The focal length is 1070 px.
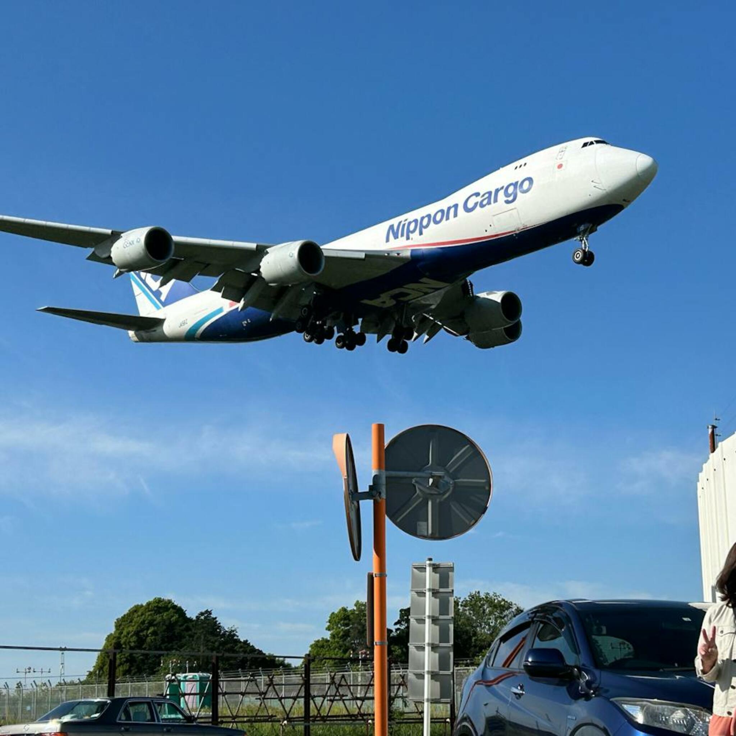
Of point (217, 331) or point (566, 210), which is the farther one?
point (217, 331)

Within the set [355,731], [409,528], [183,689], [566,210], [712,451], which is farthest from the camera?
[712,451]

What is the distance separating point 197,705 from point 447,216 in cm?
1564

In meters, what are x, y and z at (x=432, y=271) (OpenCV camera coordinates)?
(1.90, -2.82, 31.41)

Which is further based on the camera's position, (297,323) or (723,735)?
(297,323)

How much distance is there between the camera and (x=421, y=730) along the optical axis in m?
20.2

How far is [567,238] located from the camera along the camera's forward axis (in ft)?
97.1

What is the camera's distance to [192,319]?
39.5 meters

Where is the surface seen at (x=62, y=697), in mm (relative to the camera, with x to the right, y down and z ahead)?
(-6407, 6904, 22500)

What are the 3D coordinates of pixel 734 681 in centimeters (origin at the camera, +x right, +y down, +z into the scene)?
(154, 132, 452)

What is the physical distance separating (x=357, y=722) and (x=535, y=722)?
52.4 ft

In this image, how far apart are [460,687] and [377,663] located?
24.3 m

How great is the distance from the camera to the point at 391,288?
3291cm

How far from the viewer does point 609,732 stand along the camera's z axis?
531 cm

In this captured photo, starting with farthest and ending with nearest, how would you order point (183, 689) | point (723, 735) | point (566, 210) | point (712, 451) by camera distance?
point (712, 451), point (183, 689), point (566, 210), point (723, 735)

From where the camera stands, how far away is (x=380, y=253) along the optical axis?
31969mm

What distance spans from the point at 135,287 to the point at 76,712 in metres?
39.7

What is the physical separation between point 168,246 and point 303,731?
13.2 m

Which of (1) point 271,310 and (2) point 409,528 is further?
(1) point 271,310

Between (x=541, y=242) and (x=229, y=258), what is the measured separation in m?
9.08

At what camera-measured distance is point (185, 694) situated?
682 inches

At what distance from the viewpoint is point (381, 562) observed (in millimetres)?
7488

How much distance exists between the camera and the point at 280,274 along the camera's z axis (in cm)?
2966
